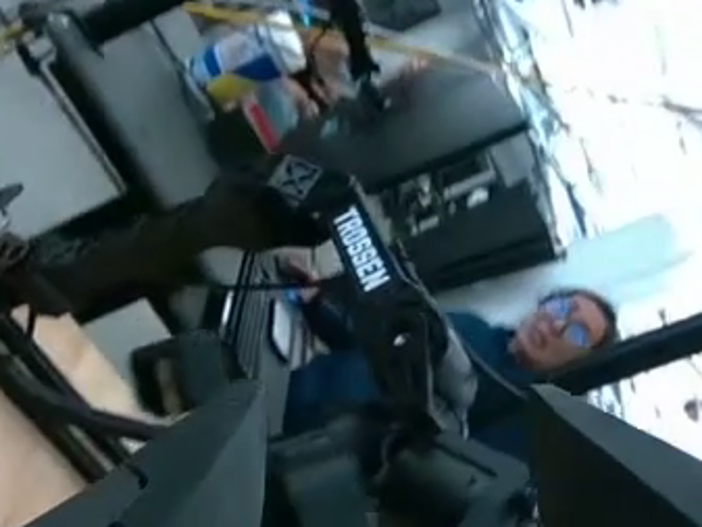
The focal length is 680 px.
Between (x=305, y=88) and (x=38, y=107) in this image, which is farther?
(x=38, y=107)

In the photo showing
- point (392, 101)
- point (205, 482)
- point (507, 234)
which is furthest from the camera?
point (507, 234)

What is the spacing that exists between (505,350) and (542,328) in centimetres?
9.9

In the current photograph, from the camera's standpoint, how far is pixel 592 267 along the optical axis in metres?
4.430

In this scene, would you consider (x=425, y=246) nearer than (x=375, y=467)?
No

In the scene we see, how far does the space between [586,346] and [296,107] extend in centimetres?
74.8

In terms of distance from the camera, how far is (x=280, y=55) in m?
1.242

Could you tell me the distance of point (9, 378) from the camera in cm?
73.3

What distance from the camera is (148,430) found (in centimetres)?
76.9

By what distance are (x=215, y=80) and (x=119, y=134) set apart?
0.354m

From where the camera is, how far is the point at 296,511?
30.6cm

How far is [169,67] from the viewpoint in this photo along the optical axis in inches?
46.76

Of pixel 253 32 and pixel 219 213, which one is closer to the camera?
pixel 219 213

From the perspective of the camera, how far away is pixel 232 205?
580 mm

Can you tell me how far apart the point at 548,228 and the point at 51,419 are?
4040 mm

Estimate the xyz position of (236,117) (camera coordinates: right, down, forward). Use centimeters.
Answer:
(-21.1, -26.8, 125.4)

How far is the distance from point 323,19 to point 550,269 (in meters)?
3.479

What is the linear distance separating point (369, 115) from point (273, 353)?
19.32 inches

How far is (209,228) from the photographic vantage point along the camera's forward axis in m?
0.599

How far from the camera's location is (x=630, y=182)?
14.866 feet

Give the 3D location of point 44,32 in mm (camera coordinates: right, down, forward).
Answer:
(-414, -312, 916)

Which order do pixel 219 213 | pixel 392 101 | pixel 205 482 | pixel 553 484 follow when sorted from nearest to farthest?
pixel 205 482
pixel 553 484
pixel 219 213
pixel 392 101

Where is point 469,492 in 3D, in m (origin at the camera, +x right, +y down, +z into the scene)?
(0.059, 0.115, 0.333)
